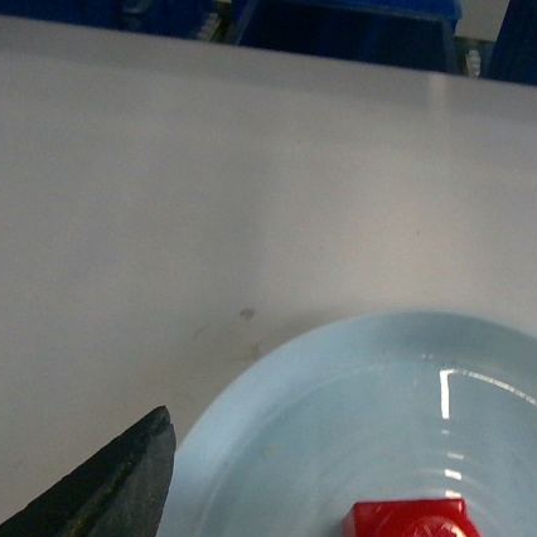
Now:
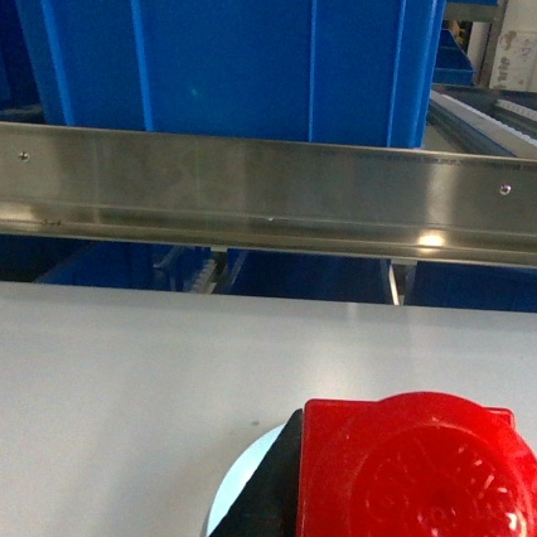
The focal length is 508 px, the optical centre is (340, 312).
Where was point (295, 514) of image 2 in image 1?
on the gripper
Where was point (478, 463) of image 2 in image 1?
on the gripper
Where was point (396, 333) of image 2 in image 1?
[517, 139]
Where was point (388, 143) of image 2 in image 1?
out of view
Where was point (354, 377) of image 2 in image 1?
[444, 221]
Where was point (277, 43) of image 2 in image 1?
out of view
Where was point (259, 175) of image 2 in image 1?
out of view
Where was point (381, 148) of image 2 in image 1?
out of view
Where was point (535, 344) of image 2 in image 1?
out of view
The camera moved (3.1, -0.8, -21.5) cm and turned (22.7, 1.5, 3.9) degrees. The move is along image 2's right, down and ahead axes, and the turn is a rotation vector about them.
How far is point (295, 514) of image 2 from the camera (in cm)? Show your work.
In image 1: it moves with the camera, so can't triangulate
Depth by eye: about 6.7 cm
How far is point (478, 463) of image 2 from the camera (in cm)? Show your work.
In image 1: it moves with the camera, so can't triangulate
Depth by eye: about 6.2 cm
